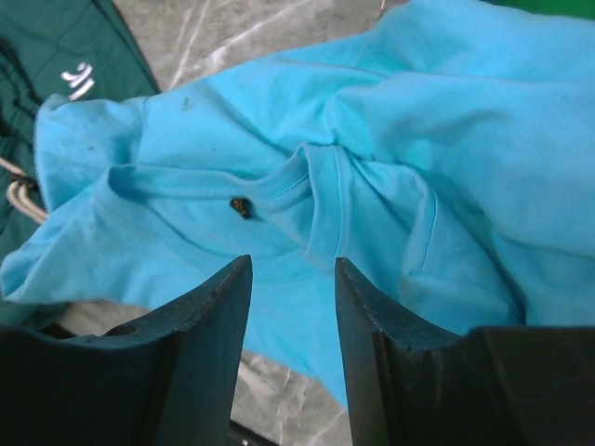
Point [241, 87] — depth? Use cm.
24.7 centimeters
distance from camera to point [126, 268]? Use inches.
11.2 inches
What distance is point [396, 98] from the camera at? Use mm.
165 millimeters
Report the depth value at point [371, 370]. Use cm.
6.8 centimeters
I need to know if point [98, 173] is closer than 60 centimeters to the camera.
Yes
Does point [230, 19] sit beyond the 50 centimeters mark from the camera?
No
